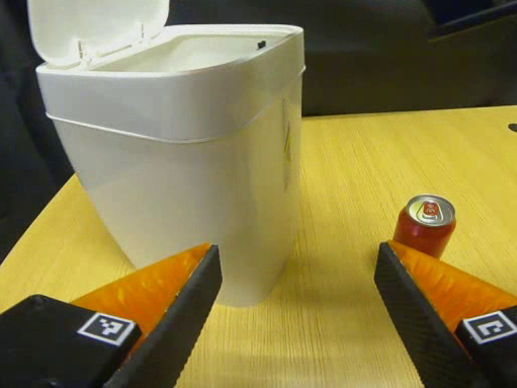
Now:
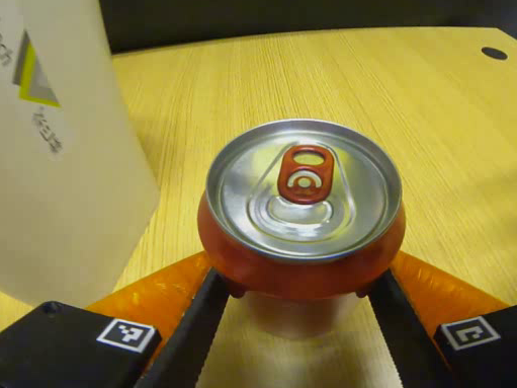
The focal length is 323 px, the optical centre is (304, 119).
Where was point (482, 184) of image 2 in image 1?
[503, 216]
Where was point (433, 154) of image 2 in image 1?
[471, 199]
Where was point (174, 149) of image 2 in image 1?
[299, 194]
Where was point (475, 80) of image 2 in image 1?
[502, 151]
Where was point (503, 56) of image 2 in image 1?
out of view
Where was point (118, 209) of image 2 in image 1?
[286, 225]
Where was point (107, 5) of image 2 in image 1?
hidden
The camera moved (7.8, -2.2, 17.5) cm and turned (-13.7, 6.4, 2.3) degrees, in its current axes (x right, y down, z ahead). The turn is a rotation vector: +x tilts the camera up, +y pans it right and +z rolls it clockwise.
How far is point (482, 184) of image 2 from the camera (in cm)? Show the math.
Same point in image 1: (503, 216)
Lens distortion: too large to triangulate
Estimated depth: about 27.4 cm
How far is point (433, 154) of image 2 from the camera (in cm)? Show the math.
Same point in image 1: (471, 199)
Lens distortion: too large to triangulate
Estimated depth: about 31.2 cm
